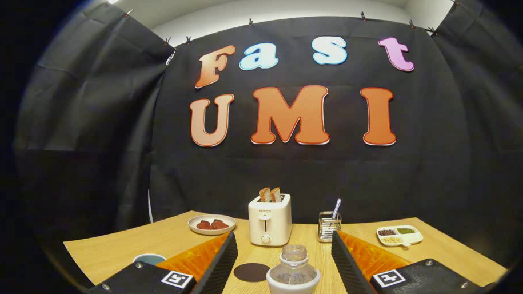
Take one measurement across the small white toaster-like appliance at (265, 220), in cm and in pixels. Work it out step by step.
Real size ≈ 12.2 cm
Edge pixels: (249, 221), (291, 219)
Size in pixels = √((291 − 249)² + (221 − 219)²) = 42 px
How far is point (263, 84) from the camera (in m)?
0.83
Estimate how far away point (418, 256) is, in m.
0.34
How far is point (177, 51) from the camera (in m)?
1.13
